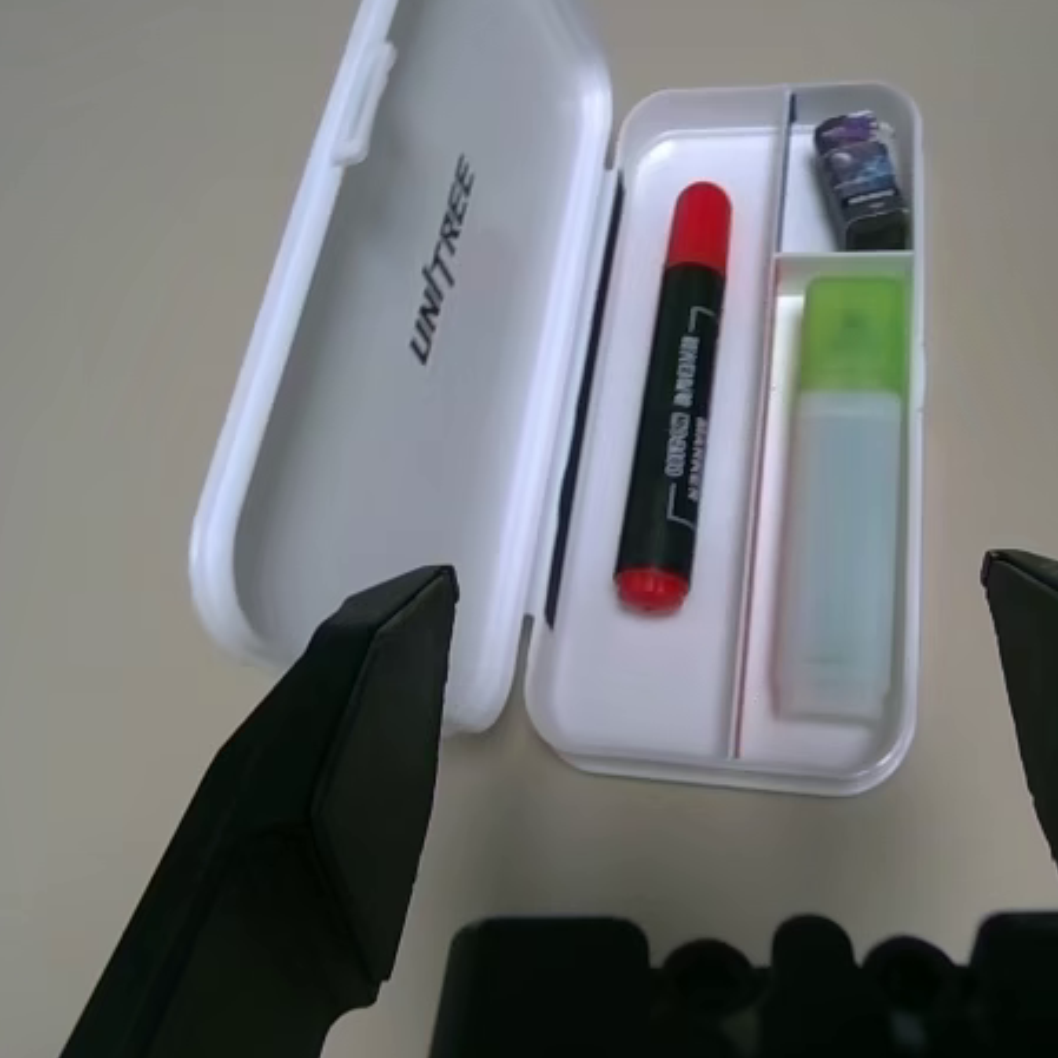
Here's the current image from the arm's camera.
would the lid at 851,316 be more than 1.5 centimetres across
Answer yes or no. Answer: yes
Find the true width of the red marker. I need it in centimeters. Tell me briefly. Answer: Close to 1.7 centimetres.
